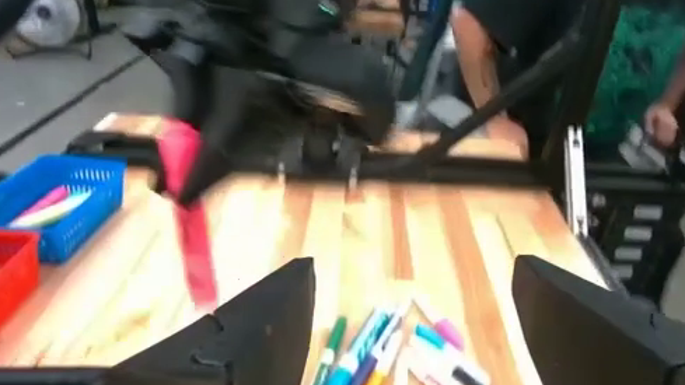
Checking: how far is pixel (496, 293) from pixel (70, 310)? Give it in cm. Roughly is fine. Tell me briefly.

Close to 45 centimeters.

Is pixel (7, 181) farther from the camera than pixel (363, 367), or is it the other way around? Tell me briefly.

Pixel (7, 181) lies farther out.

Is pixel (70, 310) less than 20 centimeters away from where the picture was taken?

nope

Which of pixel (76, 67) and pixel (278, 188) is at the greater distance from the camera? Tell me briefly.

Pixel (76, 67) is deeper.

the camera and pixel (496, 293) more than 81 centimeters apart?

nope

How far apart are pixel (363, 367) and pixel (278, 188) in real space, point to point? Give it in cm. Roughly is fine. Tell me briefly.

It comes to 34 centimeters.

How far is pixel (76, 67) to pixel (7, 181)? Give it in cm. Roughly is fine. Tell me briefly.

I get 372 centimeters.

